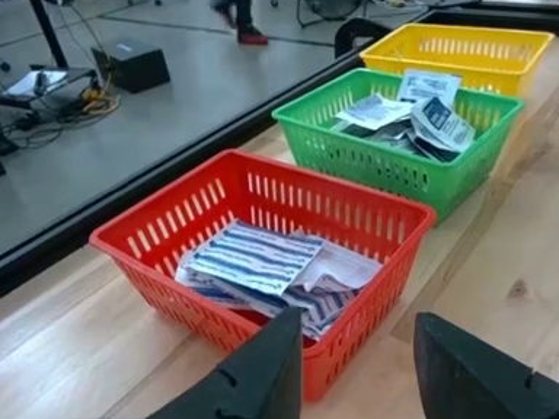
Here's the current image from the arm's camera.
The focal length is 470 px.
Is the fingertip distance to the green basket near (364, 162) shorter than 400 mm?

Yes.

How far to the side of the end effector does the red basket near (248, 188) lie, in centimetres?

5.8 cm left.

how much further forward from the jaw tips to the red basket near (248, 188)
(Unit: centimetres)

21.5 cm.

